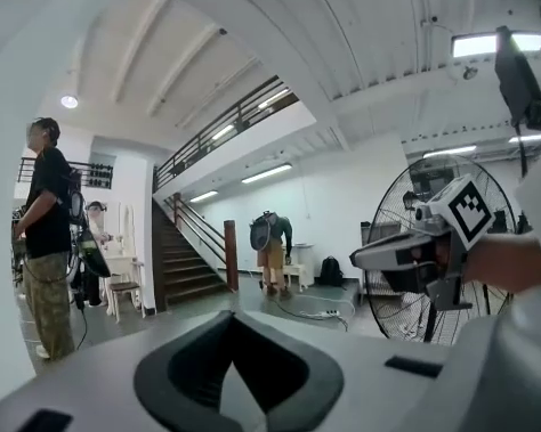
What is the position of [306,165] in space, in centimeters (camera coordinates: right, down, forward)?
(74.4, -101.6, 350.1)

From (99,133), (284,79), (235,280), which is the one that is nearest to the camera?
(284,79)

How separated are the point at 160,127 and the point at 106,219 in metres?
4.412

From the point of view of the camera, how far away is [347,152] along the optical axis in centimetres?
306.6

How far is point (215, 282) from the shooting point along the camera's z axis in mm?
2831

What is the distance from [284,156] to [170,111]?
193.24 inches

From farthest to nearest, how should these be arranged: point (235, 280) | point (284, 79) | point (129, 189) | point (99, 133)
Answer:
1. point (99, 133)
2. point (235, 280)
3. point (129, 189)
4. point (284, 79)

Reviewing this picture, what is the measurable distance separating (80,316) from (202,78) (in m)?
6.341

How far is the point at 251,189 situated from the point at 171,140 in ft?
14.138

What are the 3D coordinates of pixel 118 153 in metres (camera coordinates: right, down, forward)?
(-5.533, -2.544, 4.659)

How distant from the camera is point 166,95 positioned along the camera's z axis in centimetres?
432.6

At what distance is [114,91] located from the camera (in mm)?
3270

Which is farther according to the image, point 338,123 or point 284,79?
point 338,123

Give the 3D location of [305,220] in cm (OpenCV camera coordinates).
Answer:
(69.4, 8.7, 346.2)

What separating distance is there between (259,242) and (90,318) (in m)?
2.492

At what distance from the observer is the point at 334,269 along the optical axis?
113.85 inches

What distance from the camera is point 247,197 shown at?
4289mm

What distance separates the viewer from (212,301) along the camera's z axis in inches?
86.83

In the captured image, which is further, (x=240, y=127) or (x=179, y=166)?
(x=179, y=166)

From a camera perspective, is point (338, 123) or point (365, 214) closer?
point (338, 123)

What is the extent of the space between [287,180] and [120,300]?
388.9cm

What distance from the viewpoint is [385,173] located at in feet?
8.955

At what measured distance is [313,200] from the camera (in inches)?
133.98
